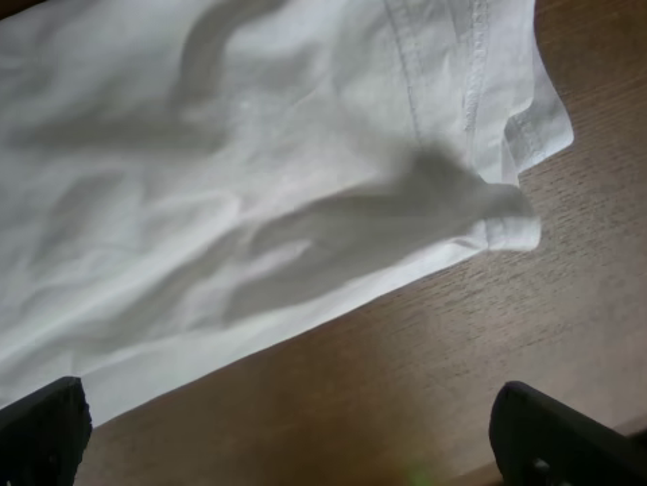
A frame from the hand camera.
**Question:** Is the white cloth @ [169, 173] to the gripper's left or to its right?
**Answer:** Left

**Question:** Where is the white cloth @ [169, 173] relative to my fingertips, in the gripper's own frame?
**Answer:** Left by 4.9 cm, up by 2.3 cm, forward by 10.0 cm

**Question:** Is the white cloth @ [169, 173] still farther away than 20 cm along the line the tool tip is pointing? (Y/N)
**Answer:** N

